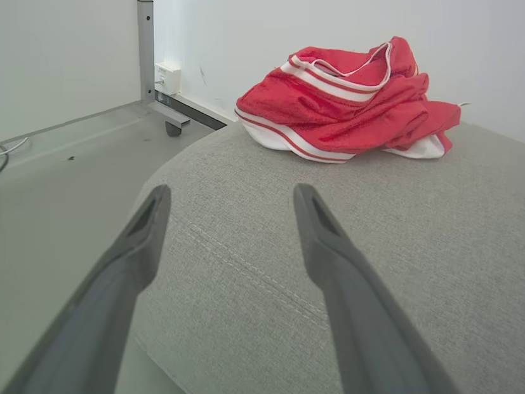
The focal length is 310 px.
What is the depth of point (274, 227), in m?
0.27
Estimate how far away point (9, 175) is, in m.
0.72
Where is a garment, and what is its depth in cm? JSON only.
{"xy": [339, 105], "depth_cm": 28.9}
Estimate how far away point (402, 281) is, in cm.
23.1
